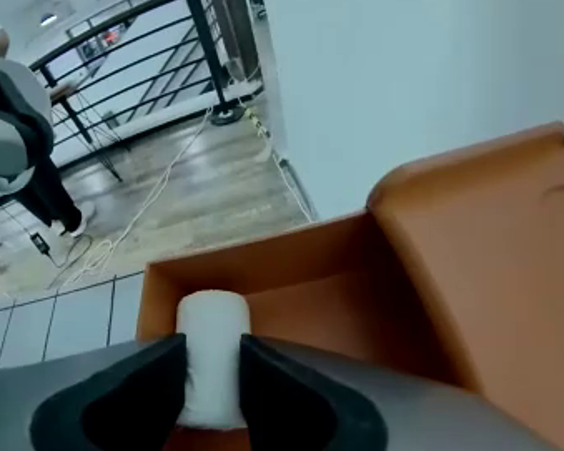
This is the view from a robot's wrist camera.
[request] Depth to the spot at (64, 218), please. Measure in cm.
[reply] ~112.2 centimetres
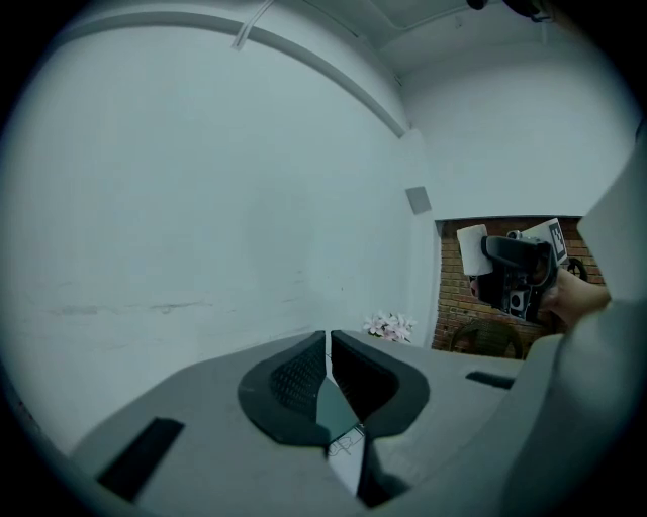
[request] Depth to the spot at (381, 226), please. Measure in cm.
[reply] ~80.4 centimetres
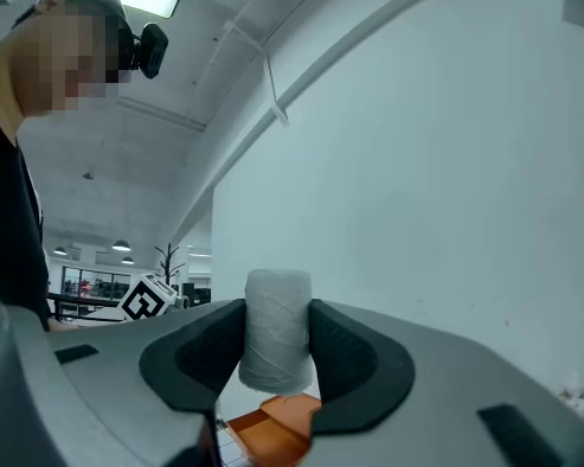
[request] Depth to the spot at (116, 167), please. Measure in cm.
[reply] ~269.1 centimetres
